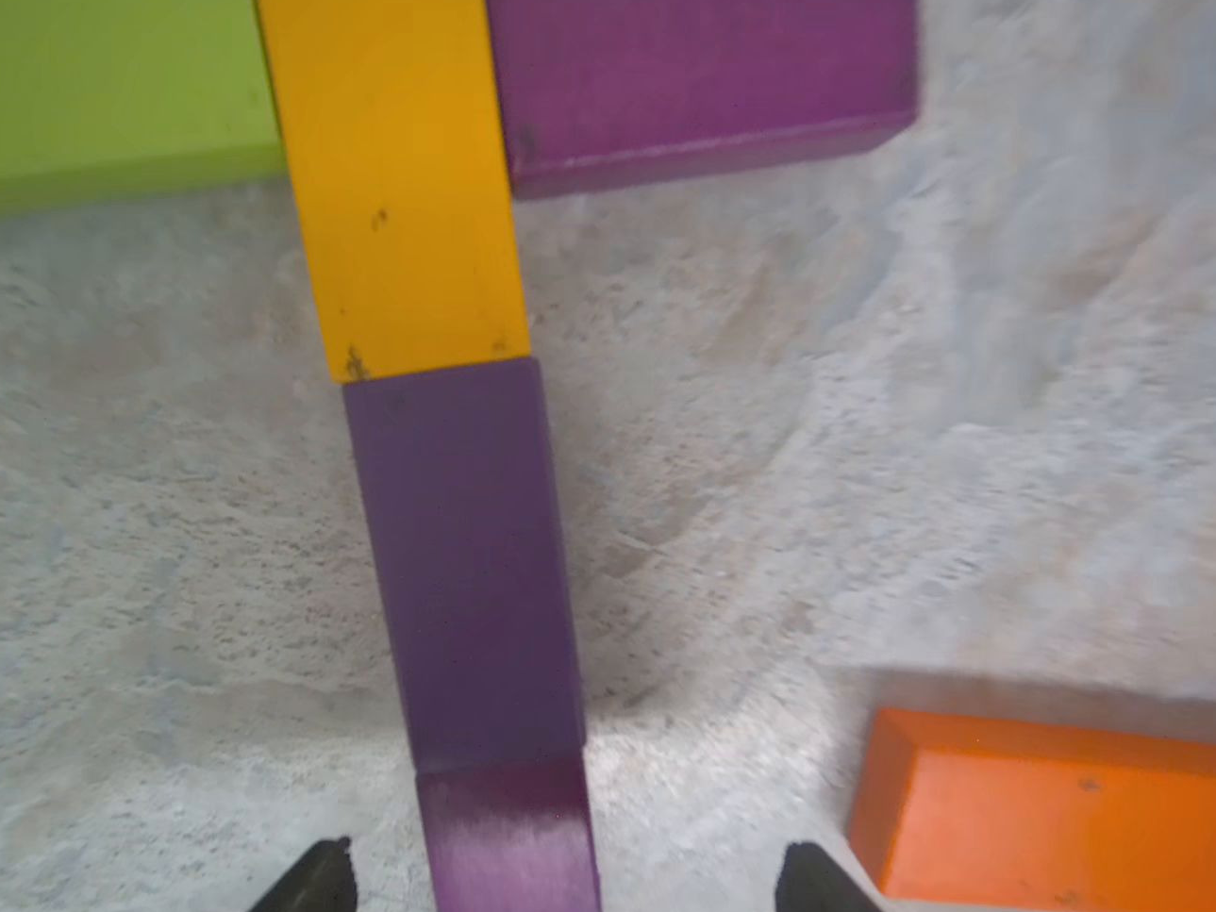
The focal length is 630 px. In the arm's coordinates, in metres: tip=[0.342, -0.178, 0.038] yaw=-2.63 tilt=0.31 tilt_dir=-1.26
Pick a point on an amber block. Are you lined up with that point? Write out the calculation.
Amber block: at (394, 137)
Going straight down, the gripper lands at: (566, 822)
Offset right in the image ~ -0.023 m
Offset up in the image ~ 0.096 m
Image right, in the arm's axes = (cos(yaw), sin(yaw)) = (cos(-2.63), sin(-2.63)) = (-0.872, -0.490)
Image up, in the arm's axes = (-sin(yaw), cos(yaw)) = (0.490, -0.872)
Move = offset right * image right + offset up * image up = -0.023 * (-0.872, -0.490) + 0.096 * (0.490, -0.872) = (0.067, -0.072) m
New position = tip + move = (0.342, -0.178) + (0.067, -0.072) = (0.409, -0.250) m
Length of the move = sqrt(0.067**2 + (-0.072)**2) = 0.098 m
Lined up (within 0.02 m)? 0.098 >= 0.02, so no
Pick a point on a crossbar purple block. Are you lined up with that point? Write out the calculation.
Crossbar purple block: at (699, 41)
Going straight down, the gripper lands at: (566, 822)
Offset right in the image ~ 0.018 m
Offset up in the image ~ 0.109 m
Image right, in the arm's axes = (cos(yaw), sin(yaw)) = (cos(-2.63), sin(-2.63)) = (-0.872, -0.490)
Image up, in the arm's axes = (-sin(yaw), cos(yaw)) = (0.490, -0.872)
Move = offset right * image right + offset up * image up = 0.018 * (-0.872, -0.490) + 0.109 * (0.490, -0.872) = (0.038, -0.104) m
New position = tip + move = (0.342, -0.178) + (0.038, -0.104) = (0.380, -0.282) m
Length of the move = sqrt(0.038**2 + (-0.104)**2) = 0.111 m
Lined up (within 0.02 m)? 0.111 >= 0.02, so no
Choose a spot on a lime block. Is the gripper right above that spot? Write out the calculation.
Lime block: at (22, 59)
Going straight down, the gripper lands at: (566, 822)
Offset right in the image ~ -0.069 m
Offset up in the image ~ 0.105 m
Image right, in the arm's axes = (cos(yaw), sin(yaw)) = (cos(-2.63), sin(-2.63)) = (-0.872, -0.490)
Image up, in the arm's axes = (-sin(yaw), cos(yaw)) = (0.490, -0.872)
Move = offset right * image right + offset up * image up = -0.069 * (-0.872, -0.490) + 0.105 * (0.490, -0.872) = (0.112, -0.058) m
New position = tip + move = (0.342, -0.178) + (0.112, -0.058) = (0.454, -0.236) m
Length of the move = sqrt(0.112**2 + (-0.058)**2) = 0.126 m
Lined up (within 0.02 m)? 0.126 >= 0.02, so no
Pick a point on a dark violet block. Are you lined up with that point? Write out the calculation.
Dark violet block: at (463, 559)
Going straight down, the gripper lands at: (566, 822)
Offset right in the image ~ -0.015 m
Offset up in the image ~ 0.042 m
Image right, in the arm's axes = (cos(yaw), sin(yaw)) = (cos(-2.63), sin(-2.63)) = (-0.872, -0.490)
Image up, in the arm's axes = (-sin(yaw), cos(yaw)) = (0.490, -0.872)
Move = offset right * image right + offset up * image up = -0.015 * (-0.872, -0.490) + 0.042 * (0.490, -0.872) = (0.034, -0.029) m
New position = tip + move = (0.342, -0.178) + (0.034, -0.029) = (0.376, -0.207) m
Length of the move = sqrt(0.034**2 + (-0.029)**2) = 0.045 m
Lined up (within 0.02 m)? 0.045 >= 0.02, so no
